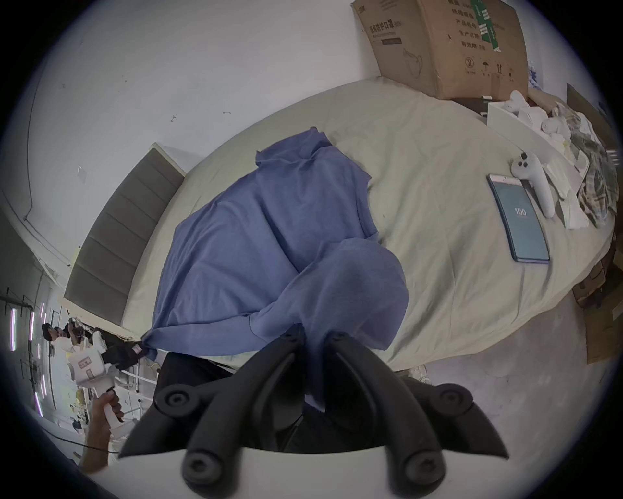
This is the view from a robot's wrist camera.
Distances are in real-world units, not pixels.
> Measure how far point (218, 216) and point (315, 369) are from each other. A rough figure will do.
44cm
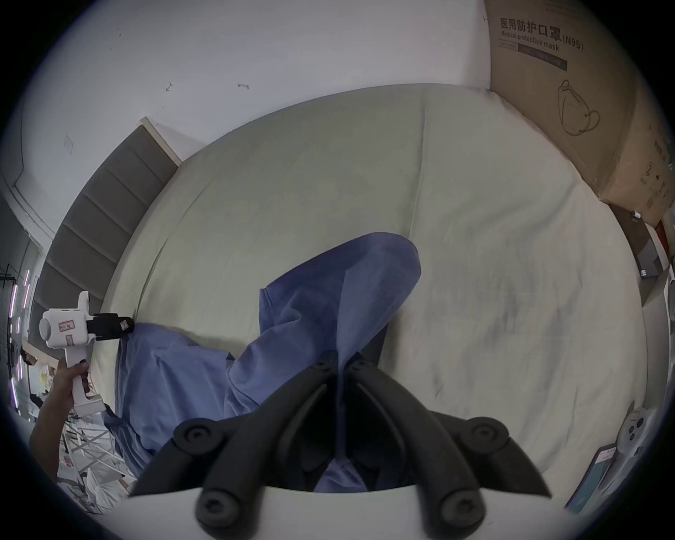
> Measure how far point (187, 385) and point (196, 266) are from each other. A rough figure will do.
18cm
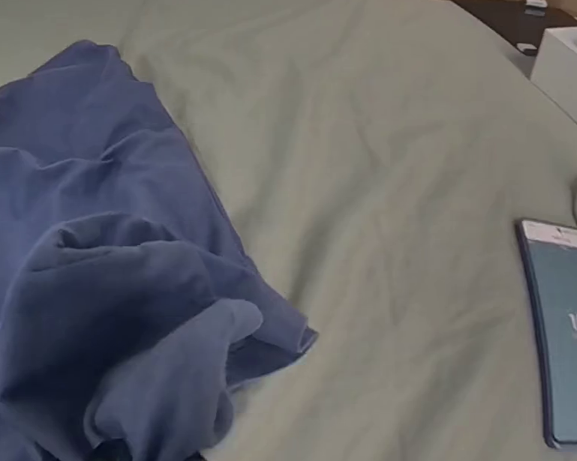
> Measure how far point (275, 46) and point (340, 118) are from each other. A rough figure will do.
13cm
